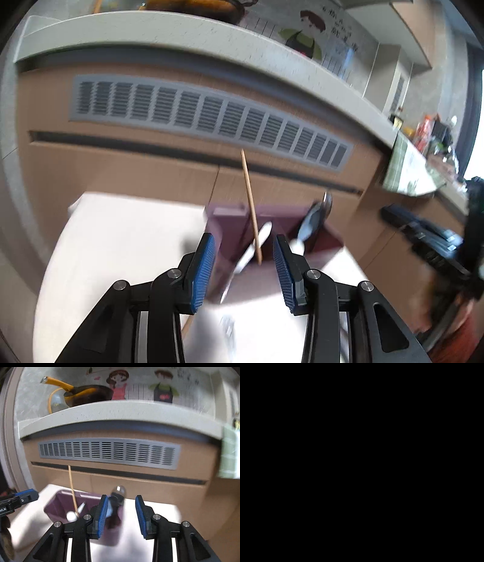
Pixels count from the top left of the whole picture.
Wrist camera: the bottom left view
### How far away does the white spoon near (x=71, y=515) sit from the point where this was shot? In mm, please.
162 millimeters

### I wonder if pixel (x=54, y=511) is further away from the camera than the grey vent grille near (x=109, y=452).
No

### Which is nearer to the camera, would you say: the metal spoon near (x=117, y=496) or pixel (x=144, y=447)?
The metal spoon near (x=117, y=496)

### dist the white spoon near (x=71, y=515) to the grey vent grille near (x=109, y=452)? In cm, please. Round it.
21 centimeters

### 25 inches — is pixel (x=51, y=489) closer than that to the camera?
Yes

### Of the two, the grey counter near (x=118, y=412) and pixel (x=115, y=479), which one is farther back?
Pixel (x=115, y=479)

